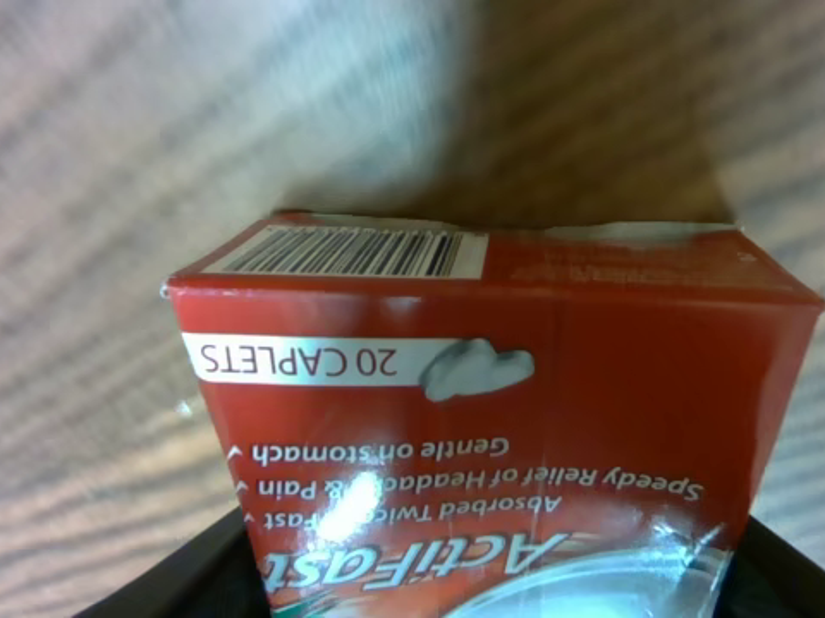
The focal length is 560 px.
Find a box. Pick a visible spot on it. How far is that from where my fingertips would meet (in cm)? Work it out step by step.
Where the fingertips would meet: pixel (483, 511), depth ≈ 9.5 cm
Box: pixel (495, 395), depth ≈ 6.0 cm
Ahead = object depth - fingertip depth = 6.0 - 9.5 = -3.5 cm
Right of the fingertips ≈ 0.1 cm
Down from the fingertips ≈ -2.5 cm
Straight-line distance = √(ahead² + right² + down²) = √((-3.5)² + 0.1² + (-2.5)²) = 4.3 cm
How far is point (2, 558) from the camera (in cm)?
12.8
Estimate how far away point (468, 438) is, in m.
0.063
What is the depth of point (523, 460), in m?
0.064
